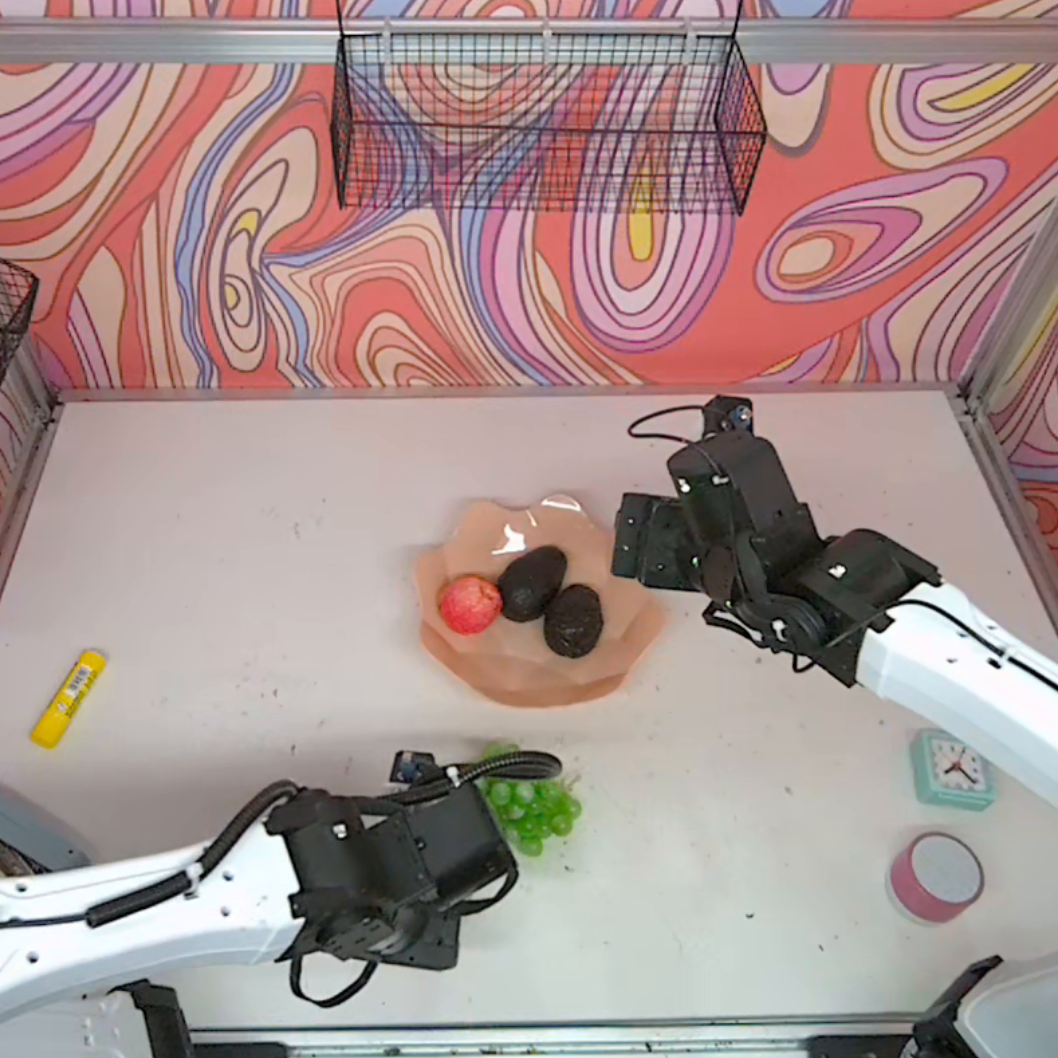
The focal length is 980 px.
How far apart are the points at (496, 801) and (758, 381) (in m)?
0.70
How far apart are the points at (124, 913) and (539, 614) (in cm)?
57.4
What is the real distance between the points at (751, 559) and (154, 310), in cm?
83.6
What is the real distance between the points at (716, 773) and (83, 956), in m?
0.63
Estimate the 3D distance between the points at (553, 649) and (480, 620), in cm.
7.9
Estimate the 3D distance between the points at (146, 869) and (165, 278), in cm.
80.4
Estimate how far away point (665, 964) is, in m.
0.83
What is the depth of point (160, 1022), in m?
0.66
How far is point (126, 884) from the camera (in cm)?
48.4
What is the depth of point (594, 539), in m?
1.05
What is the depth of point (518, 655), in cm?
98.5
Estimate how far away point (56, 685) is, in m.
0.96
